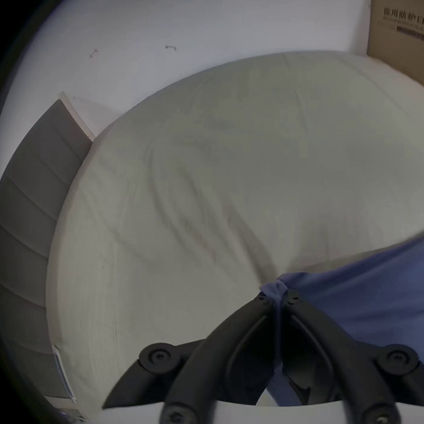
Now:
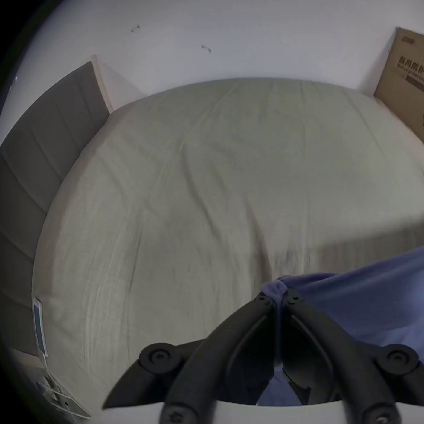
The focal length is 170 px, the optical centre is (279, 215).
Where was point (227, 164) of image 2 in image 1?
[199, 158]
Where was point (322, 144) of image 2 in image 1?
[325, 106]
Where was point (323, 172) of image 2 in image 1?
[335, 140]
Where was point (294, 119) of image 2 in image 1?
[281, 87]
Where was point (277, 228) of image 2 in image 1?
[280, 239]
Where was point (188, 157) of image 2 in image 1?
[156, 163]
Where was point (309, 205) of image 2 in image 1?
[325, 191]
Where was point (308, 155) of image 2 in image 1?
[308, 122]
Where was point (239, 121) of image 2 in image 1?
[214, 105]
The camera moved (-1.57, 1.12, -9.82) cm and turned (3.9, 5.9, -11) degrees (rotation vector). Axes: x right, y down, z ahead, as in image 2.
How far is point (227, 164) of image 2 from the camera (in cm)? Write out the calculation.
Match in image 1: (199, 158)
Lens distortion: too large to triangulate
Depth by eye ≈ 29.8 cm
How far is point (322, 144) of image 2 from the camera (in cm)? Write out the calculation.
Match in image 1: (325, 106)
Lens distortion: too large to triangulate
Depth by eye ≈ 36.2 cm
